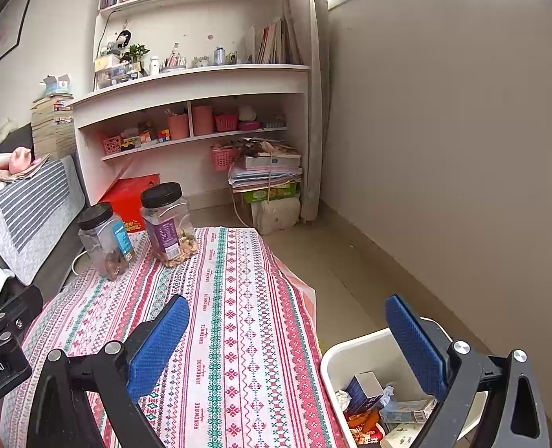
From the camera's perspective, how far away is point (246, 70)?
77.3cm

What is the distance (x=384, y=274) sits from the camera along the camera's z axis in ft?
2.65

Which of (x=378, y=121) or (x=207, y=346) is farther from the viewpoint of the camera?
(x=378, y=121)

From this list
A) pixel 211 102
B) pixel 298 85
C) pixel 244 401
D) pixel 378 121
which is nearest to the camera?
pixel 244 401

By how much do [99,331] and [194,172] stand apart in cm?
109.7

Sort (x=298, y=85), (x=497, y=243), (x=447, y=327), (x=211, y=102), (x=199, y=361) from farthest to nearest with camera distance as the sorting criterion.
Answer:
(x=211, y=102) → (x=298, y=85) → (x=447, y=327) → (x=497, y=243) → (x=199, y=361)

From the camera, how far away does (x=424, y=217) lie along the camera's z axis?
23.82 inches

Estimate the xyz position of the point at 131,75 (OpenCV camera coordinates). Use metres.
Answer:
(-0.694, -0.705, 0.836)

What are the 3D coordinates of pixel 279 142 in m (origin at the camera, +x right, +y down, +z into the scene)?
(0.015, -0.366, 1.048)

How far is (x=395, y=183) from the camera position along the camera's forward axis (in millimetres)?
704

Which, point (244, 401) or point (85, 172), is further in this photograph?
point (85, 172)

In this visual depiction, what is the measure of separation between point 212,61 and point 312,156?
727 mm

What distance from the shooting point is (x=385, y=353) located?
353mm

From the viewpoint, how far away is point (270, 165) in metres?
1.01

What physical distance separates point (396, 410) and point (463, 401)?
46.8cm

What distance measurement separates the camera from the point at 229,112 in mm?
1125

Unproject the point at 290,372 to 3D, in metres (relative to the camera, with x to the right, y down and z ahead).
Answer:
(0.018, 0.201, 0.282)

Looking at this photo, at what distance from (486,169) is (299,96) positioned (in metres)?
0.81

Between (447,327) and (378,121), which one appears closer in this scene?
(447,327)

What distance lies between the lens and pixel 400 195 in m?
0.69

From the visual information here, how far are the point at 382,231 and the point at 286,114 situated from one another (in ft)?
2.44

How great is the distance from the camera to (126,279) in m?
0.45

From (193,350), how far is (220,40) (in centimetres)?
137.5
